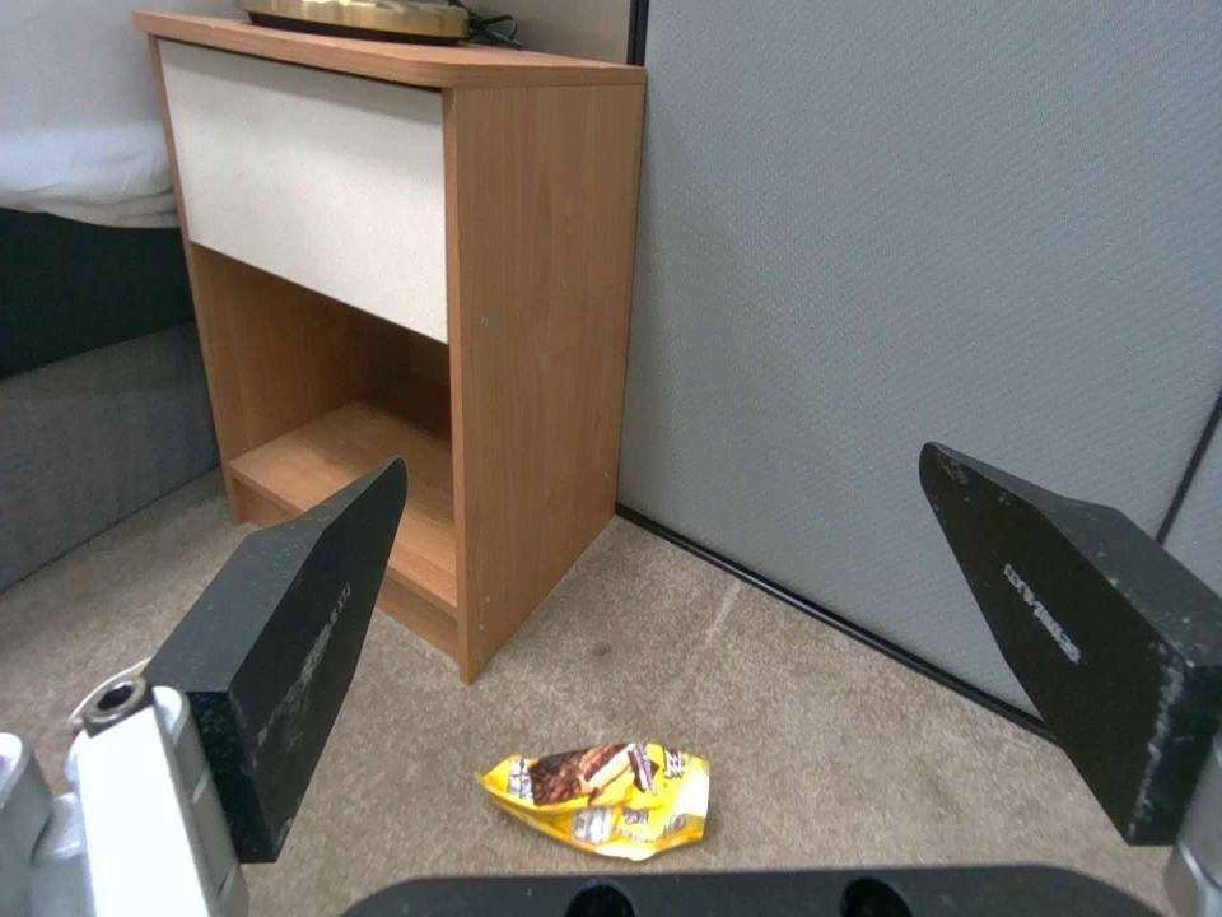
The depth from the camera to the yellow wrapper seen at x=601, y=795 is 50.7 centimeters.
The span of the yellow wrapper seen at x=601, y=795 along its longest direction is 17.7 centimeters.
